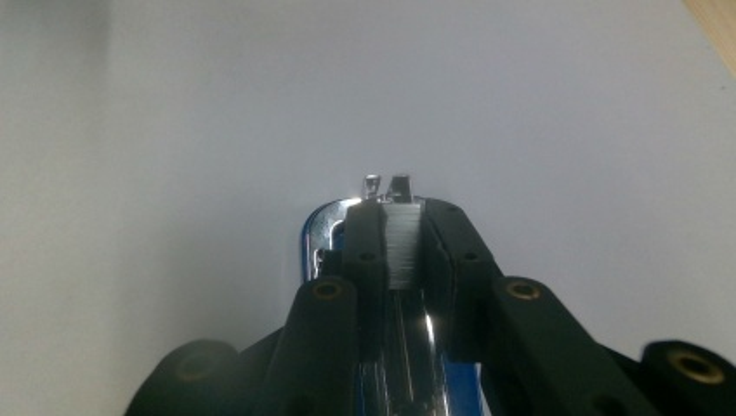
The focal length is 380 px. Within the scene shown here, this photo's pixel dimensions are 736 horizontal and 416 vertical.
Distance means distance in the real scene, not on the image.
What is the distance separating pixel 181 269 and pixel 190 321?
2.0 centimetres

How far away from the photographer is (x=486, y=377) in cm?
7.2

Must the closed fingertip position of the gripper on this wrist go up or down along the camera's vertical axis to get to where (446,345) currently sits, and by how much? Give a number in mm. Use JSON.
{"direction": "down", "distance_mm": 20}

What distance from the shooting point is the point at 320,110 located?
17.4 centimetres

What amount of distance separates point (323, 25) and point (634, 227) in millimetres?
176

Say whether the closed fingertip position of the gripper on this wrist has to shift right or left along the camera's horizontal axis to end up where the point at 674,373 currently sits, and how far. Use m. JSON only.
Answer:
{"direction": "right", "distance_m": 0.036}

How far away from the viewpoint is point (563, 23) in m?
0.210

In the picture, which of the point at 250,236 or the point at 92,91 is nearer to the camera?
the point at 250,236

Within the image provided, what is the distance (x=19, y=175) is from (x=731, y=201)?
30.6 cm

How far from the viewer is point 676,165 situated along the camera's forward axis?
17.6cm

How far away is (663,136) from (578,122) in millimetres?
43

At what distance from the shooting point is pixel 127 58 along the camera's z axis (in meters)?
0.178

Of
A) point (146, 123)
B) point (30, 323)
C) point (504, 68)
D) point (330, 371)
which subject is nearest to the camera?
point (330, 371)

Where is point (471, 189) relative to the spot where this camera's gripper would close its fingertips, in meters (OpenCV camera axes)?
(0.036, -0.016, 0.051)

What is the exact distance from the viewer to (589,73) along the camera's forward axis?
19.6 centimetres

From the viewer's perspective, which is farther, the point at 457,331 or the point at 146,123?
the point at 146,123

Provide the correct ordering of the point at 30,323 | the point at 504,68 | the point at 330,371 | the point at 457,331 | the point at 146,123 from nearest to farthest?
1. the point at 330,371
2. the point at 457,331
3. the point at 30,323
4. the point at 146,123
5. the point at 504,68

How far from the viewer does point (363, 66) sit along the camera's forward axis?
18.6 cm

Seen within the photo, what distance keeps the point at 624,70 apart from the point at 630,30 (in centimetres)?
3.3

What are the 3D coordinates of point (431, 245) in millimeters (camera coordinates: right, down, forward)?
(15, 9, 90)

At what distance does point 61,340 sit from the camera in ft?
0.420

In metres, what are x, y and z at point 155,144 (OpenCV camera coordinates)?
(-0.091, -0.027, 0.161)

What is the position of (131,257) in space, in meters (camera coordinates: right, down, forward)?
(-0.089, 0.018, 0.141)

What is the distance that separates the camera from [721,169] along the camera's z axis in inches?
6.96

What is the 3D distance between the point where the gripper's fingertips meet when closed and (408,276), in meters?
0.018

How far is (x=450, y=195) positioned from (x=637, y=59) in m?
0.140

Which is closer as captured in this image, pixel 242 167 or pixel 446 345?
pixel 446 345
